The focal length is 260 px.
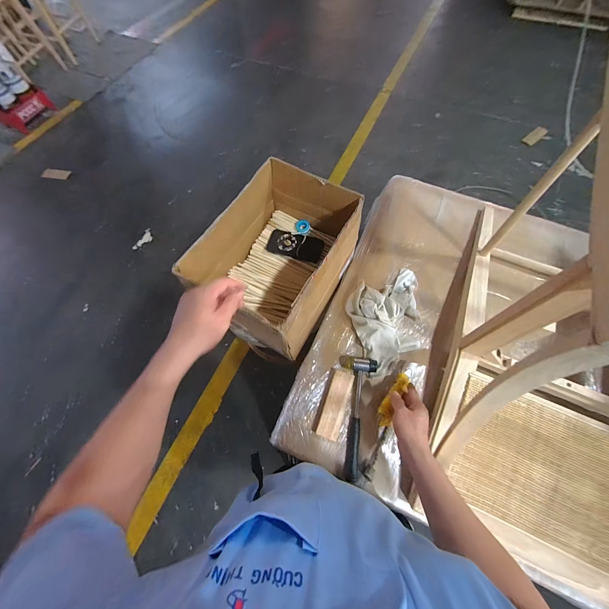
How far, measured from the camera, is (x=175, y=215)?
1.860 meters

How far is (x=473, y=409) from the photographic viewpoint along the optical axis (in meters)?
0.469

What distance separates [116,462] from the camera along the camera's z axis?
0.300 m

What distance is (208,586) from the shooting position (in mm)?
192

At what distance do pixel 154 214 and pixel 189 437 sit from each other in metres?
1.516

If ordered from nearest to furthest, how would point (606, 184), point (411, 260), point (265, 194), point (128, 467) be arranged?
point (128, 467) < point (606, 184) < point (265, 194) < point (411, 260)

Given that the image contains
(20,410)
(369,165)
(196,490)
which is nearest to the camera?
(196,490)

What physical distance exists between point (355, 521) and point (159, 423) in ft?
0.881

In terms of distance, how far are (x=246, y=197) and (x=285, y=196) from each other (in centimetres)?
14.8

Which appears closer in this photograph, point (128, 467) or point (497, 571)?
point (128, 467)

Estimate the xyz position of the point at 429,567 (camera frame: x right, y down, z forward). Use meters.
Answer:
(0.115, 0.243, 0.241)

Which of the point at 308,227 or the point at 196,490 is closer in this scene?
the point at 308,227

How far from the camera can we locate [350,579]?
0.209 metres

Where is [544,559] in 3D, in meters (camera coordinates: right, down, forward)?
(0.496, 0.527, 0.536)

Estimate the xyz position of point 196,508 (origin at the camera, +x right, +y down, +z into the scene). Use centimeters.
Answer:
(-49.9, 94.4, 120.2)

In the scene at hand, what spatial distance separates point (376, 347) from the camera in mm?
689

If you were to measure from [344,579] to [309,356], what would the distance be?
53.2cm

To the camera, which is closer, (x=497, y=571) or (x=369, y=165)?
(x=497, y=571)

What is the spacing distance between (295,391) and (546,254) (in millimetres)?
908

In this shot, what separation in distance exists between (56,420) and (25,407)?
0.933ft

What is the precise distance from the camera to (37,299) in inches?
64.25

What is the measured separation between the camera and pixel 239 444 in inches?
51.36

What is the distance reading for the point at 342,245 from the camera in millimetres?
637
